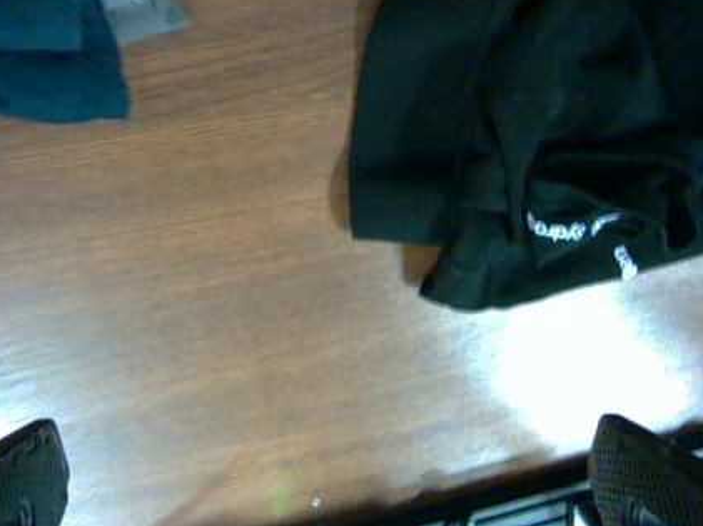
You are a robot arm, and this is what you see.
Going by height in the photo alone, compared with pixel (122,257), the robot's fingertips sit lower.
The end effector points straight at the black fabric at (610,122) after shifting 15.7 cm right and 0.5 cm up.
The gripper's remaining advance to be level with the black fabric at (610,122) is 23.6 cm.
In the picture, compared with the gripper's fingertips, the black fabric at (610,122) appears higher.
